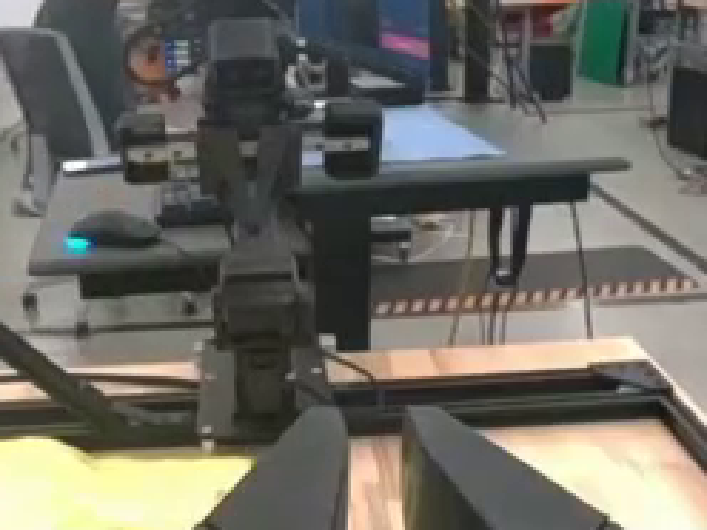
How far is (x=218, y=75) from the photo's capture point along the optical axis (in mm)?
623

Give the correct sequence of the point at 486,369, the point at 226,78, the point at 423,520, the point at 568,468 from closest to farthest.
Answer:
1. the point at 423,520
2. the point at 226,78
3. the point at 568,468
4. the point at 486,369

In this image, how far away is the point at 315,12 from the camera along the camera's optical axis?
135.4 cm

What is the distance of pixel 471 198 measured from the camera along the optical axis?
124.6cm

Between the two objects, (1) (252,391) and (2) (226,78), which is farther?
(1) (252,391)

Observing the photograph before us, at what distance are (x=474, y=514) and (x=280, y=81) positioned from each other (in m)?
0.57

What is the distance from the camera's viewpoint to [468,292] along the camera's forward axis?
3.34 metres

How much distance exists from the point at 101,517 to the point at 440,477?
675 millimetres

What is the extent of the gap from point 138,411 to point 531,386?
38.3 centimetres

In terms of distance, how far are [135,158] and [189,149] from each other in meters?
0.08

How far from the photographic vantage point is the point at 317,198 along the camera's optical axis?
46.85 inches

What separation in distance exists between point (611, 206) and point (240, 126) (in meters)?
4.10

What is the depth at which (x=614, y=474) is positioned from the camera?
30.72 inches

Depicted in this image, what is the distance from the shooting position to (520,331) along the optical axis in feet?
10.31

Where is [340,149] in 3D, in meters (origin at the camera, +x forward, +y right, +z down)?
(0.667, -0.011, -0.083)

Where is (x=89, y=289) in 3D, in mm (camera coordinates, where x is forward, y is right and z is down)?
(1159, -339, 31)

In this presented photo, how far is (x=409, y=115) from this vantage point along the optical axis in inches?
61.51

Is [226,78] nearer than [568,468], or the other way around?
[226,78]

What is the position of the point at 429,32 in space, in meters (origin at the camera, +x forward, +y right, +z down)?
(1.045, 0.082, -0.259)

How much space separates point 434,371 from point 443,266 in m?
2.60

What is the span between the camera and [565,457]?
2.642 feet

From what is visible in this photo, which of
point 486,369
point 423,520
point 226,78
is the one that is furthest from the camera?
point 486,369

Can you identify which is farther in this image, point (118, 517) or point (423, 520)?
point (118, 517)
